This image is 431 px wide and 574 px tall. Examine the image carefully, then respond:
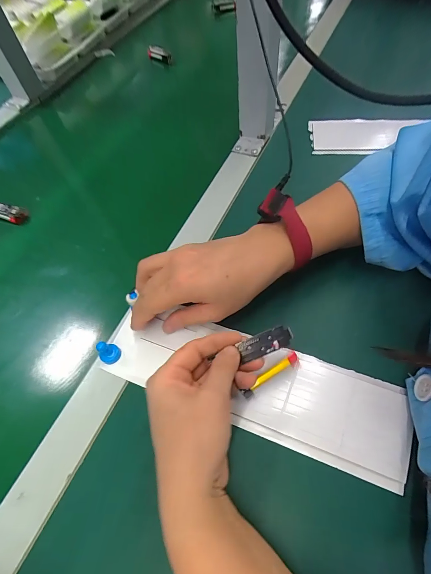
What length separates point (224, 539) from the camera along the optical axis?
142mm

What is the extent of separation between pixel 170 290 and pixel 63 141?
23.29 inches

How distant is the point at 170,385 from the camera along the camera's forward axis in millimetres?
191

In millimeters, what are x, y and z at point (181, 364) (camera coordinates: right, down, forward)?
(-24, 58, 208)

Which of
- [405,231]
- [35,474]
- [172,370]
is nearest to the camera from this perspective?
[172,370]

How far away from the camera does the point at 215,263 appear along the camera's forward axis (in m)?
0.233

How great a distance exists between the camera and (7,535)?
19.6 cm

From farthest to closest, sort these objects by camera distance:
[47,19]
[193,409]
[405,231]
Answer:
[47,19]
[405,231]
[193,409]

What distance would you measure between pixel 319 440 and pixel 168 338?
0.521 ft

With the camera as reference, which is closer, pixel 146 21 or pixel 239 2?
pixel 239 2

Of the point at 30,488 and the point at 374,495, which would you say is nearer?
the point at 374,495

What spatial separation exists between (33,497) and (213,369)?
0.179 meters

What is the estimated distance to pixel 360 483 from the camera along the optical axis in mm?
191

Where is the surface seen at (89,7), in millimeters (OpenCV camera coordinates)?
(-264, -587, 717)

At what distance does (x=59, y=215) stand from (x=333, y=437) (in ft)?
2.376

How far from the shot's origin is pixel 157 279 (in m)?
0.249

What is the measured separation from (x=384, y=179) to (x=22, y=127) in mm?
899

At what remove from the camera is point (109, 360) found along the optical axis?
26.7 cm

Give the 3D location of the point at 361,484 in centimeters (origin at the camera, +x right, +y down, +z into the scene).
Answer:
(10.9, 14.7, 19.1)

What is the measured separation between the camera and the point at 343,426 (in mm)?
210

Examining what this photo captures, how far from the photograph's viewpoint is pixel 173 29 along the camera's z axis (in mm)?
869

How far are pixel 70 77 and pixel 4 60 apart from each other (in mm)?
141

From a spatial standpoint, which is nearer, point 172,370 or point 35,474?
point 172,370
